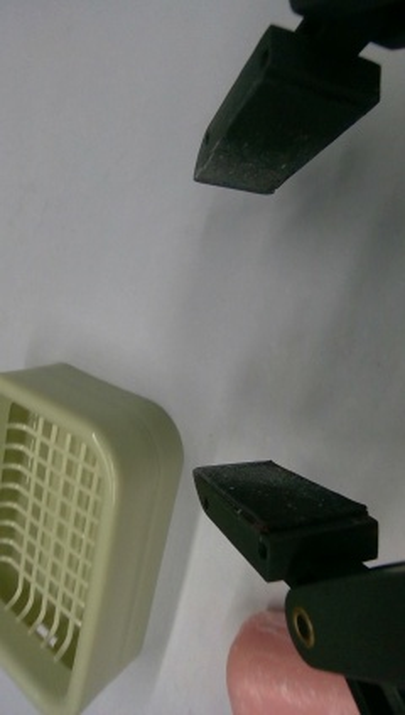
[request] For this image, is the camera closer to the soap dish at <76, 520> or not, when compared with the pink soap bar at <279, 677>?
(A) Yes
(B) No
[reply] B
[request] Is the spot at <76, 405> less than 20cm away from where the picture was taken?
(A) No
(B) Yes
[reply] B
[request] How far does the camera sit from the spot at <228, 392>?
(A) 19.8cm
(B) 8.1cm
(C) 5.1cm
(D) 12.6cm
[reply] D
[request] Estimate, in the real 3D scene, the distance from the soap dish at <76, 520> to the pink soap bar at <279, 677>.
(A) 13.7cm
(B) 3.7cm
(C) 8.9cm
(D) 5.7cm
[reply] C
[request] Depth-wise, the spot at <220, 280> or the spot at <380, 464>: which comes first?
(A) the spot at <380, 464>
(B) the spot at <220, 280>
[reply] A
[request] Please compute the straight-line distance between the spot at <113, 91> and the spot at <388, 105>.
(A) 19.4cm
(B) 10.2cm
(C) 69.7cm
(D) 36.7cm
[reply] B
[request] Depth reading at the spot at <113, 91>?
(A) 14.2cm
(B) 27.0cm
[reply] A
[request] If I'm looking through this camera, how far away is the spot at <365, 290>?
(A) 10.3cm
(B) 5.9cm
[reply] A
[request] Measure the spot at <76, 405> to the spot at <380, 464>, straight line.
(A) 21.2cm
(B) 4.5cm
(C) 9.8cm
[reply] C
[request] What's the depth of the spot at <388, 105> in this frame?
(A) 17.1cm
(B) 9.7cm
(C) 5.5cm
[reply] B
